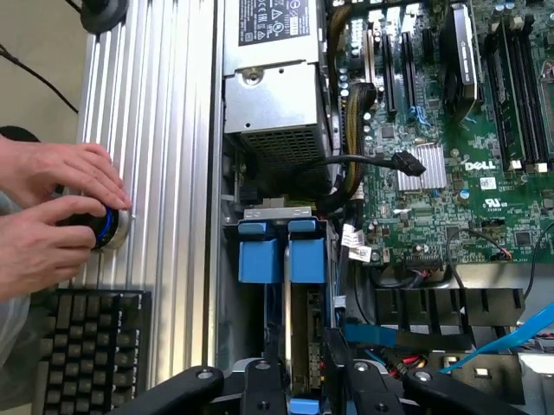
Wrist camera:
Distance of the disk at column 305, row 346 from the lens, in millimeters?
Estimated at 206 millimeters.

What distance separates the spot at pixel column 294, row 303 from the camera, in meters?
Maybe 0.213 meters.

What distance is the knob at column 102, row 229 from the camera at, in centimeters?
About 39.7 centimeters from the camera.

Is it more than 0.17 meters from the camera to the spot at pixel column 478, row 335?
Yes.

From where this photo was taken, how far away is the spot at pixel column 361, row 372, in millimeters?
It's about 107 millimeters away.

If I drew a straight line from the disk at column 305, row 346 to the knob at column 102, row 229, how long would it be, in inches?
The distance is about 11.7 inches.

